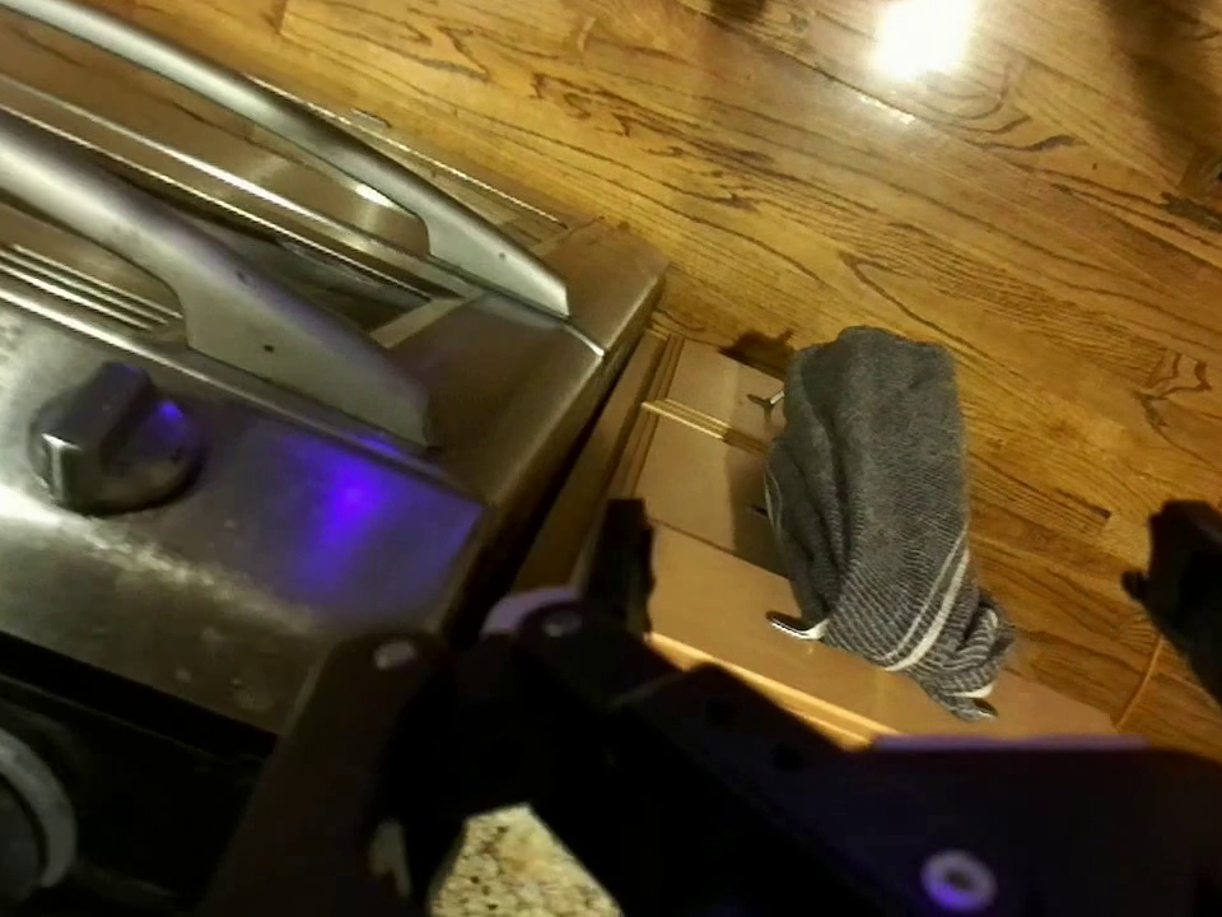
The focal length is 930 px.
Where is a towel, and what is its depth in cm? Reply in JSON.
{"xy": [871, 473], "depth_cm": 57.1}
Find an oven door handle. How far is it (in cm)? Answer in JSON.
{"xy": [74, 192], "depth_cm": 35.7}
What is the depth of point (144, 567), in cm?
31.3
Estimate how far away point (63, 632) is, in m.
0.315
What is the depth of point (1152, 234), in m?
1.182
